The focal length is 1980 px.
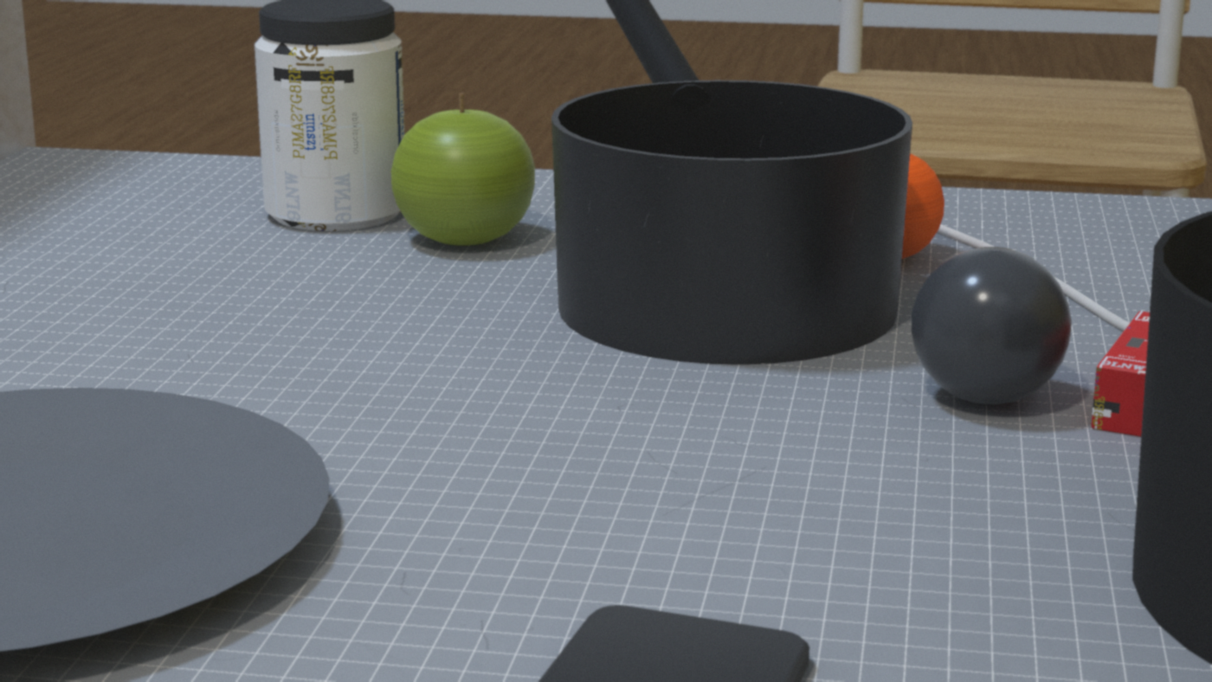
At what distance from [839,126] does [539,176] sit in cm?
26.6

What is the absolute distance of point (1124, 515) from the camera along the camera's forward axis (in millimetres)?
736

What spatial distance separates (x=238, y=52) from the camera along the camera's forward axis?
4985mm

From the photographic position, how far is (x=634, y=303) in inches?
35.27

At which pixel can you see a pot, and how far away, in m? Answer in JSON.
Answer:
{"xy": [726, 221], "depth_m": 0.867}

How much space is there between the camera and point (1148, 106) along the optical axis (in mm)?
2279

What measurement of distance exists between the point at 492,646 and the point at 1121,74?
4349 millimetres

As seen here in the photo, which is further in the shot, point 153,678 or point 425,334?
point 425,334

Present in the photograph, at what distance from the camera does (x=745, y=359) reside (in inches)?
35.04

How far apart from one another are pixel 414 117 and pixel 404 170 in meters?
3.290

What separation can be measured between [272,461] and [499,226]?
32.5 cm

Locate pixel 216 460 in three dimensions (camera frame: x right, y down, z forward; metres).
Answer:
(-0.149, 0.046, 0.759)

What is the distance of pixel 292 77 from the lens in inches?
41.90

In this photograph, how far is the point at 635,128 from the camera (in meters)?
1.009

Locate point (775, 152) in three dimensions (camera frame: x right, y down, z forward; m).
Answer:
(0.087, -0.097, 1.021)

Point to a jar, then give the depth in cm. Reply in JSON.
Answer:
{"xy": [329, 112], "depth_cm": 106.8}

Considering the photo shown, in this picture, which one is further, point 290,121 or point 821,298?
point 290,121

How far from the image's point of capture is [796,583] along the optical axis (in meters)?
0.682

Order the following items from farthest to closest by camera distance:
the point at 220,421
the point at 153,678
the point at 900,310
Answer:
the point at 900,310, the point at 220,421, the point at 153,678
